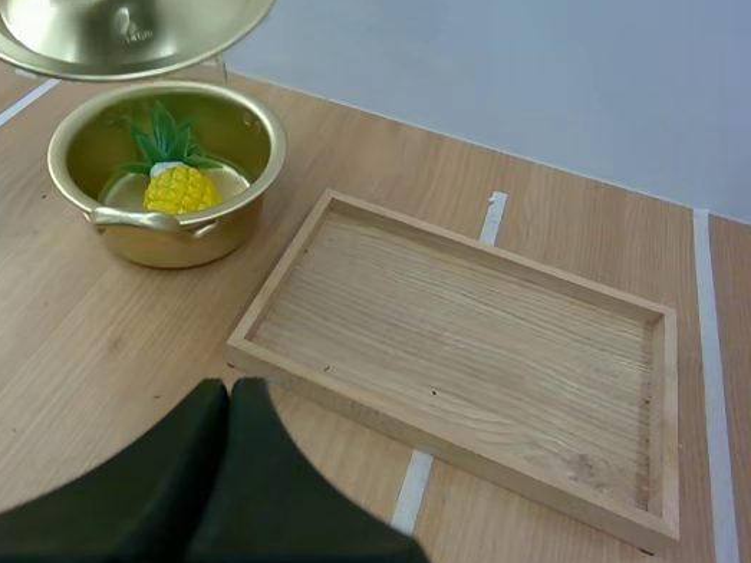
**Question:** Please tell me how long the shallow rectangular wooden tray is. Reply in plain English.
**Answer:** around 26.0 cm

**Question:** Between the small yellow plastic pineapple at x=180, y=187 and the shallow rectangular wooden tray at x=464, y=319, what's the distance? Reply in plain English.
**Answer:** Best guess: 21.5 cm.

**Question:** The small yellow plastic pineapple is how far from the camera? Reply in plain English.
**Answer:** 38.3 cm from the camera.

